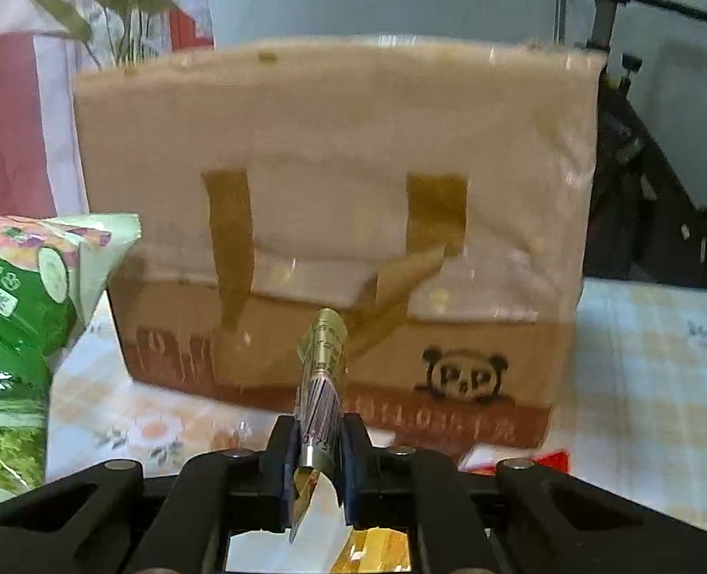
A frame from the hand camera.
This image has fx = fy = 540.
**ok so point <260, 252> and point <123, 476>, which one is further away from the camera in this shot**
Point <260, 252> is further.

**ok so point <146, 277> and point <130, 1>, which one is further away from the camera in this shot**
Point <130, 1> is further.

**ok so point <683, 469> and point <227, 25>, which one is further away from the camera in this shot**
Point <227, 25> is further.

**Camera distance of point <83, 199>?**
Estimated at 70.4 cm.

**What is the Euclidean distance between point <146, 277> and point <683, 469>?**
~34.9 cm

